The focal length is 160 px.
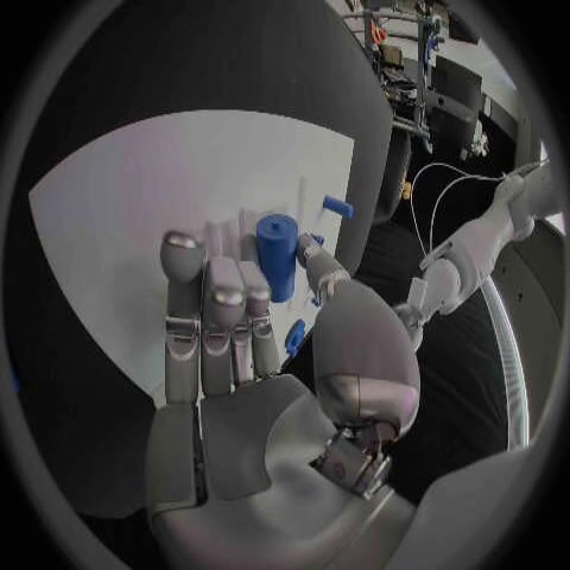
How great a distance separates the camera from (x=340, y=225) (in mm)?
320

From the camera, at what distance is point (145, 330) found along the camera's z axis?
9.9 cm

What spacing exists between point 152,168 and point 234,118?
6.3cm

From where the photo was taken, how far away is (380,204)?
1.15 metres

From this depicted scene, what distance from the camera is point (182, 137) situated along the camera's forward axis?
0.07 m

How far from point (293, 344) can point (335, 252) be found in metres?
0.20

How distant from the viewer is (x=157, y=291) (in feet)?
0.32

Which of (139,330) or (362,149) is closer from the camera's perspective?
(139,330)

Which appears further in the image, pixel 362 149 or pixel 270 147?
pixel 362 149

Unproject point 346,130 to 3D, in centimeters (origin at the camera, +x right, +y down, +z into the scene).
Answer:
(10.7, -20.0, 20.0)

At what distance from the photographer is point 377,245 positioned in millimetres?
1616

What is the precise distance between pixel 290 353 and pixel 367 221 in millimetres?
463

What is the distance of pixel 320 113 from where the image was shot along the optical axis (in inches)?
5.84

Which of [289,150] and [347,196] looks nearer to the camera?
[289,150]

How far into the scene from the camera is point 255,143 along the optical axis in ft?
0.36

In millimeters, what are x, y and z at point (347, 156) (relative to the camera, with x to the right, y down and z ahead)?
(117, -177, 228)

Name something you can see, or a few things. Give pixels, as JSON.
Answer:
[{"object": "blue cylinder", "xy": [276, 252]}]

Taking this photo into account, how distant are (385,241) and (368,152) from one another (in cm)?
178.8
